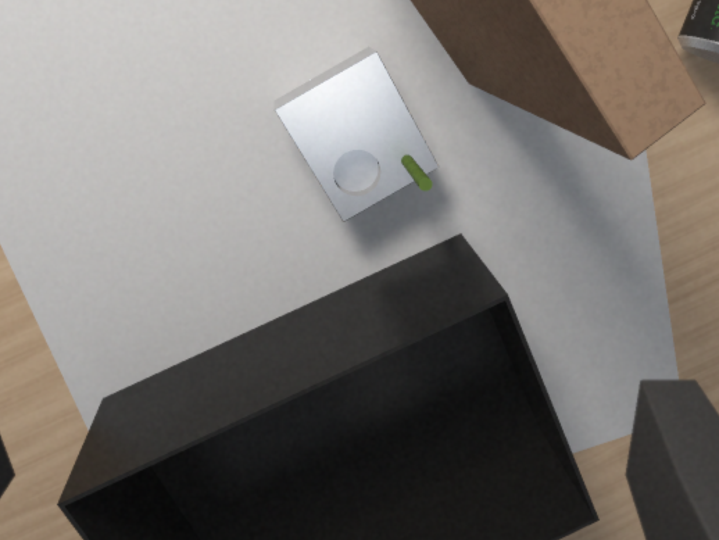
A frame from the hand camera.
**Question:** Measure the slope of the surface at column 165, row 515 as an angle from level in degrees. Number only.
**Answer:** 90

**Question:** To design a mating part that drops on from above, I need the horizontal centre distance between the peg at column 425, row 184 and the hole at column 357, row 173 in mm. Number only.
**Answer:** 28

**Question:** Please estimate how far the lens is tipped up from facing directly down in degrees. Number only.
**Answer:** 22

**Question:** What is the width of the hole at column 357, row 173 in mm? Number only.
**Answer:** 26

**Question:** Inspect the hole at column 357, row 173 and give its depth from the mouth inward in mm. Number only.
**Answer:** 10

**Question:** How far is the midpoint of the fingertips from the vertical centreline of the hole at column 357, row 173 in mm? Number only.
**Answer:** 48

